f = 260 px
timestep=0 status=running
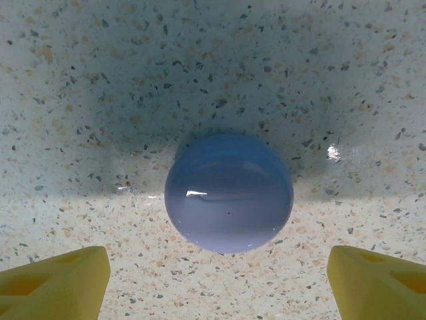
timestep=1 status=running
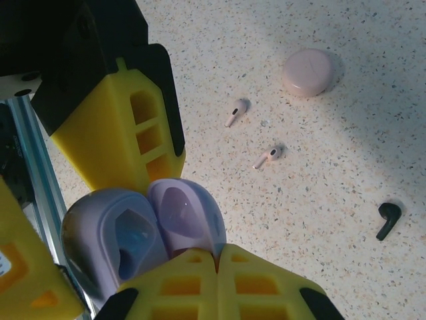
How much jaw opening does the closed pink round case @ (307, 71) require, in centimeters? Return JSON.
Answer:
{"estimate_cm": 4.8}
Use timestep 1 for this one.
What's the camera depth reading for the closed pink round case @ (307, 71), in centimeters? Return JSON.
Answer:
{"estimate_cm": 25.3}
